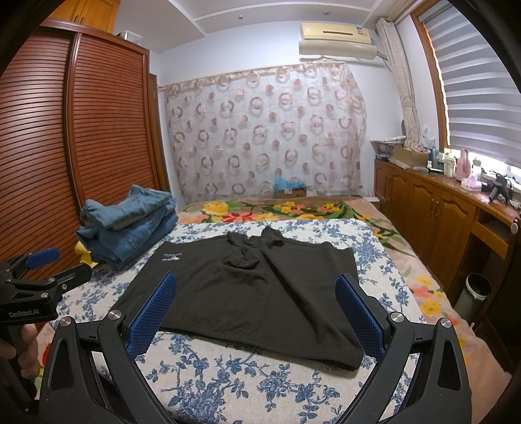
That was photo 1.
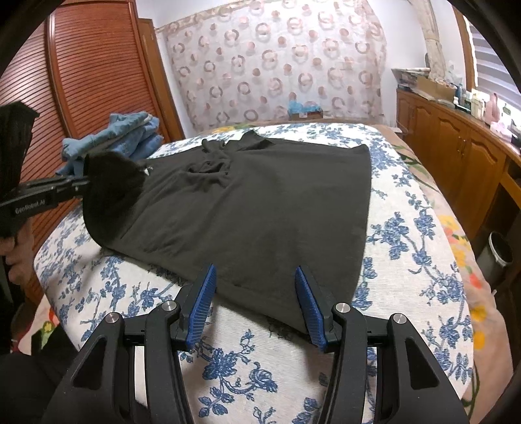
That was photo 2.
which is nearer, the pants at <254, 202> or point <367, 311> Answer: Point <367, 311>
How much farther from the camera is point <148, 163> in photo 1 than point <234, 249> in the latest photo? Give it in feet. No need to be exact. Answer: 4 ft
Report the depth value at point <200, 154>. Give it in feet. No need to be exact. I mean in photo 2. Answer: 1 ft
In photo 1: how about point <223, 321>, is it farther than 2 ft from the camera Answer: No
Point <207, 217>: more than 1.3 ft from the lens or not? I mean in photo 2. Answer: No
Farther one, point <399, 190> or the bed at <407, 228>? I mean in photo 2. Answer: Point <399, 190>
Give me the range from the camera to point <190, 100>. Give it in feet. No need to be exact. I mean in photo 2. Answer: 7 ft
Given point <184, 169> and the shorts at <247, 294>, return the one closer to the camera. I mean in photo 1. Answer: The shorts at <247, 294>
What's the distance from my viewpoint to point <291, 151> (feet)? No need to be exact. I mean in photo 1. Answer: 7 ft
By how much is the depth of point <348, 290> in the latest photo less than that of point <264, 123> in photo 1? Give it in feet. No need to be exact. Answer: 6 ft
